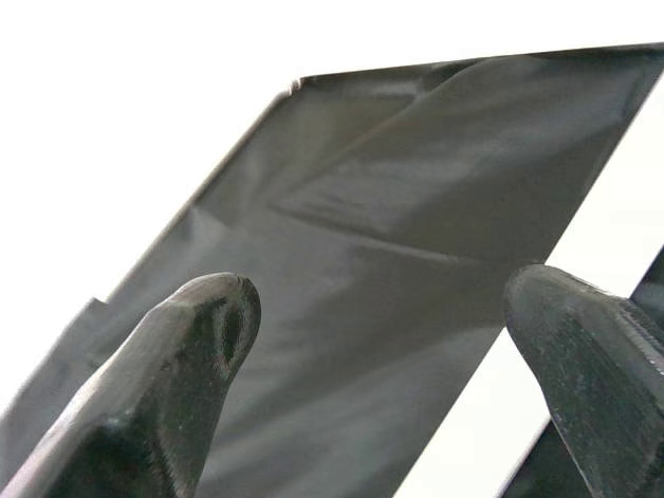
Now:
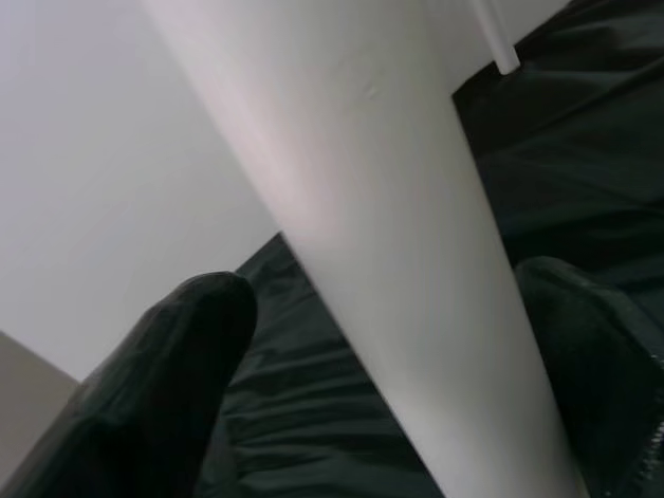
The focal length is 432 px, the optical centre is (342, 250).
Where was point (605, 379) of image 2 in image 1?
on the gripper
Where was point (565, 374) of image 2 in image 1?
on the gripper
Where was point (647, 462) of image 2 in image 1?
on the gripper
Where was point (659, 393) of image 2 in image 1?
on the gripper
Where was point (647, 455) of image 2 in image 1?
on the gripper
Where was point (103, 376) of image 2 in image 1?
on the gripper
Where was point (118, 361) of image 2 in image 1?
on the gripper
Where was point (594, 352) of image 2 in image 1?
on the gripper
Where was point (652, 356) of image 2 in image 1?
on the gripper
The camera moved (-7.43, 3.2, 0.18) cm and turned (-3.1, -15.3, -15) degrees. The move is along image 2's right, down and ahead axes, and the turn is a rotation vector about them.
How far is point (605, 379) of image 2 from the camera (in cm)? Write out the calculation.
Match in image 1: it moves with the camera, so can't triangulate
Depth by eye ≈ 6.6 cm
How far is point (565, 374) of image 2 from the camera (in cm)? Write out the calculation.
Match in image 1: it moves with the camera, so can't triangulate
Depth by eye ≈ 7.5 cm
